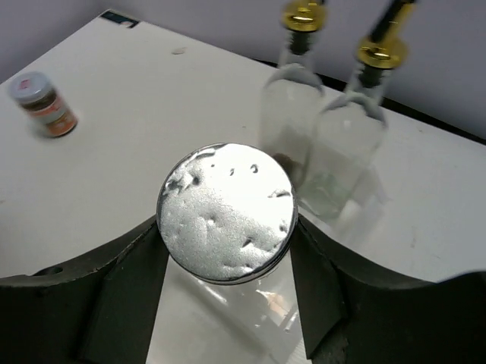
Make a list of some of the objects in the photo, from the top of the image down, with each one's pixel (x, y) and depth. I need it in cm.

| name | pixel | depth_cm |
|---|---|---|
| small spice jar | [33, 92] | 45.6 |
| clear glass bottle | [291, 98] | 28.8 |
| clear glass bottle | [346, 134] | 27.1 |

